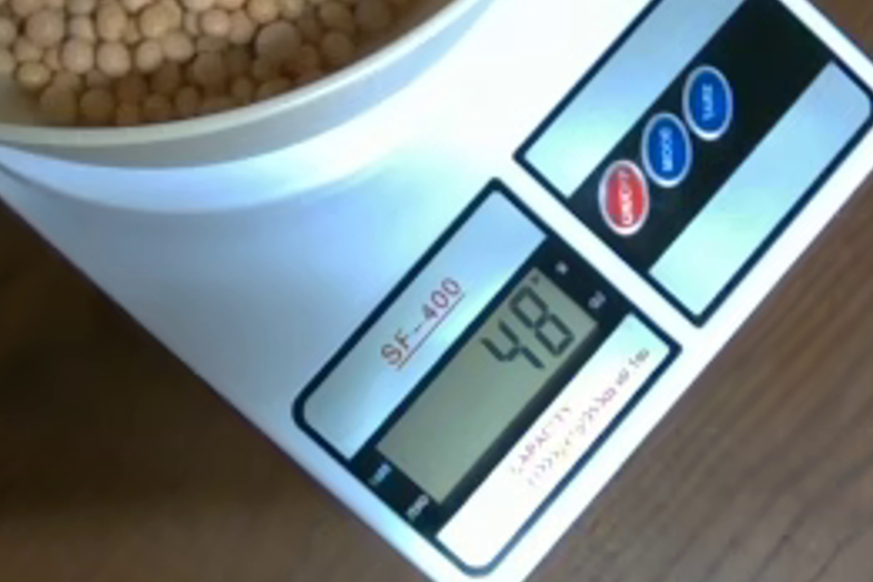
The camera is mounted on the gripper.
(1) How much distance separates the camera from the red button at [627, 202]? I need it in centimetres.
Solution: Measured from the camera, the red button at [627, 202] is 24.1 cm away.
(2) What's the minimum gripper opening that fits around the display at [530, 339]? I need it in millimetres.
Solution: The span of the display at [530, 339] from edge to edge is 20 mm.
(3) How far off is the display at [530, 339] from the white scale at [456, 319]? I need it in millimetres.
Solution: Measured point to point, the white scale at [456, 319] and the display at [530, 339] are 17 mm apart.
